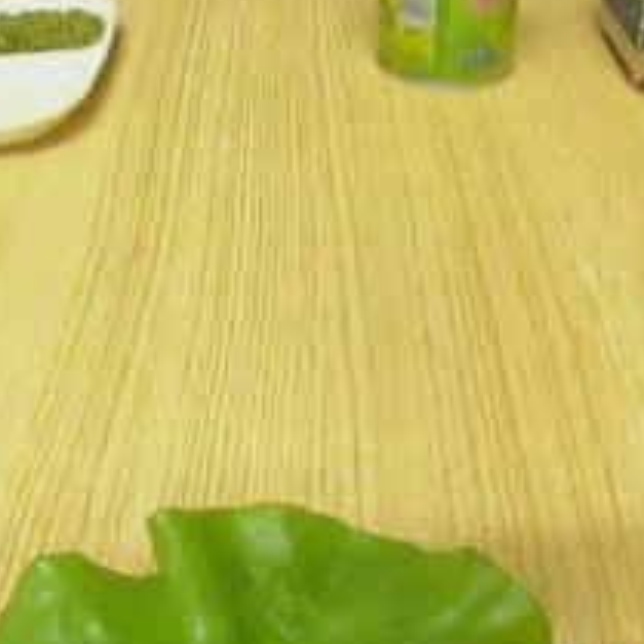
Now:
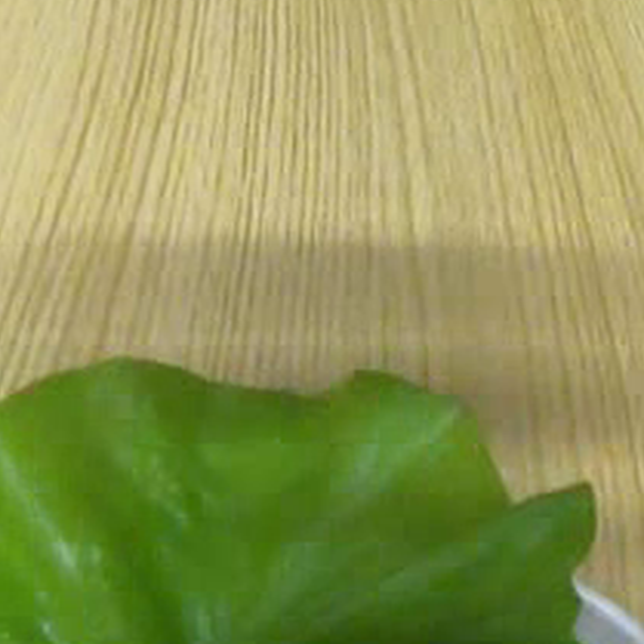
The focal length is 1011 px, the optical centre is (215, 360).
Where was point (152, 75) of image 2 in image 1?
[146, 244]
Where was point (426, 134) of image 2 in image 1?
[363, 272]
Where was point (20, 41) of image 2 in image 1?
[41, 225]
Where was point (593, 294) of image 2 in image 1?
[498, 380]
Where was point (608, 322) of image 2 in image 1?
[511, 399]
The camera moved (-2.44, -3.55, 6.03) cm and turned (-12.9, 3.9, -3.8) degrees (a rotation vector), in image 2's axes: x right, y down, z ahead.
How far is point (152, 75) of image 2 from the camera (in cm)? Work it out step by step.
In image 1: (146, 244)
Lens distortion: too large to triangulate
Depth by eye ≈ 27.2 cm
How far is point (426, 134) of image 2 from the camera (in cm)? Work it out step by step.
In image 1: (363, 272)
Lens distortion: too large to triangulate
Depth by eye ≈ 25.9 cm
